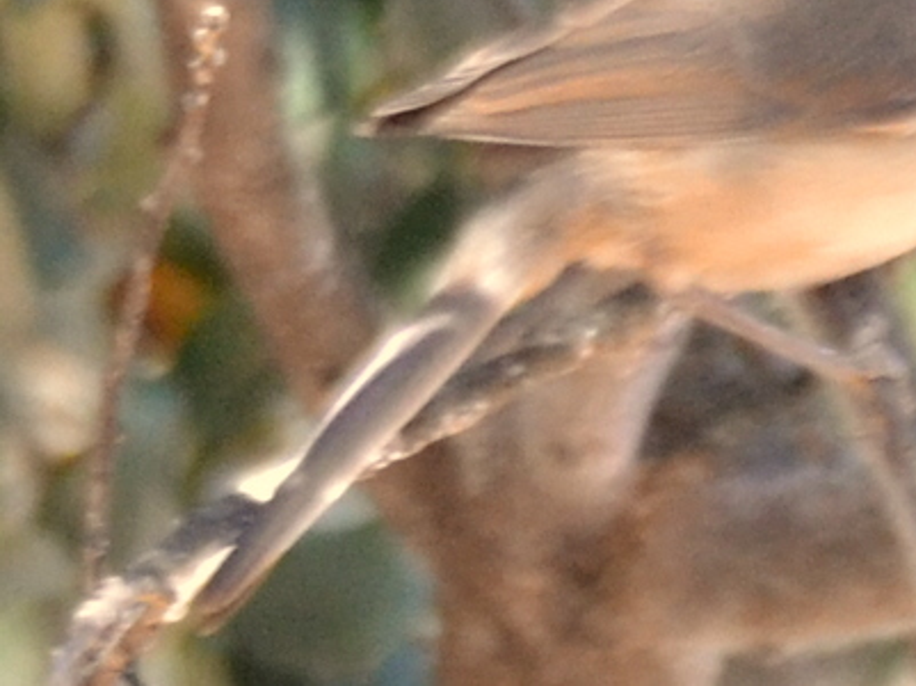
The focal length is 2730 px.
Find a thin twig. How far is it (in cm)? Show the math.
Position in the image: (142, 280)
Edges: (83, 581), (215, 5)
Apparent size = sqrt((215 - 83)^2 + (581 - 5)^2) = 591 px
Real size: about 5.2 cm
Distance from the camera = focal length * real size / apparent size = 2730 * 5.2 / 591 = 24.0 cm
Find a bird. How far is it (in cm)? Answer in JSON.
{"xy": [757, 115], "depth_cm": 29.3}
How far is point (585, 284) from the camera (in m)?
0.300
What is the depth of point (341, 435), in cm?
25.2
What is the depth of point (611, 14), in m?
0.298
